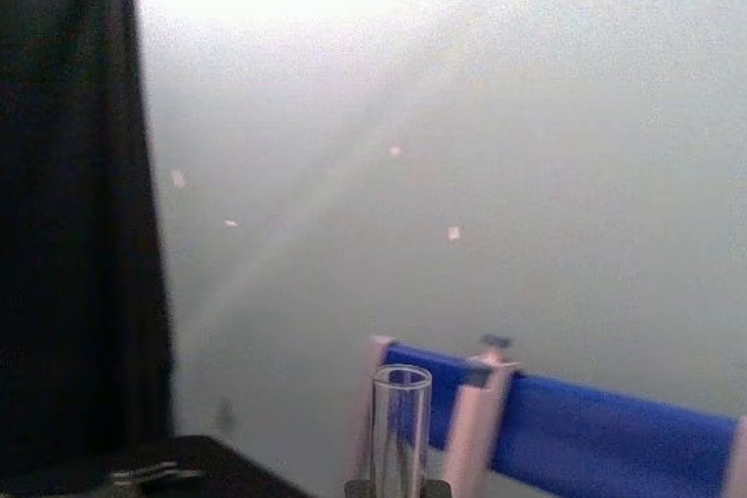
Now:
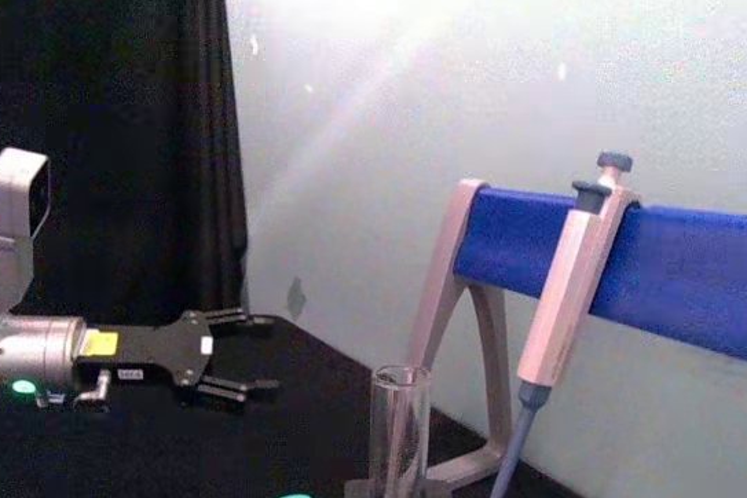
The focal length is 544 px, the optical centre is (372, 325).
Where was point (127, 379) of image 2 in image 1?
out of view
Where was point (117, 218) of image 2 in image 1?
[38, 347]
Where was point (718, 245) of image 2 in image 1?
[585, 415]
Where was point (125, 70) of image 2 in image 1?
[48, 206]
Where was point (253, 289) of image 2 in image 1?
[182, 408]
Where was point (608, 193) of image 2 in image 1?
[494, 370]
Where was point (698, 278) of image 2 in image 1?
[573, 443]
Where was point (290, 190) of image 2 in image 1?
[217, 315]
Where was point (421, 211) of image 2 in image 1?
[342, 343]
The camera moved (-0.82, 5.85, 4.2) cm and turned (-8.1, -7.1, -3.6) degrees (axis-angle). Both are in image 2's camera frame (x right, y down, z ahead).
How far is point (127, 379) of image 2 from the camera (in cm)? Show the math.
Same point in image 1: out of view, so can't triangulate
Depth ≈ 41.3 cm
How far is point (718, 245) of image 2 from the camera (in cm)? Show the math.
Same point in image 1: (585, 415)
Lens distortion: small
With the camera's turn undone = (585, 415) rotated by (8.1, 7.1, 3.6) degrees = (659, 356)
Disparity in y = 356 - 245 = 111 px
Pixels from centre = 356 - 325 = 31 px
Depth = (focal length * move down - pixels from centre * move ahead) / disparity = (544 * 5.85 - 31 * 4.2) / 111 = (3182.4 - 130.2) / 111 = 3052.2 / 111 = 27.5 cm
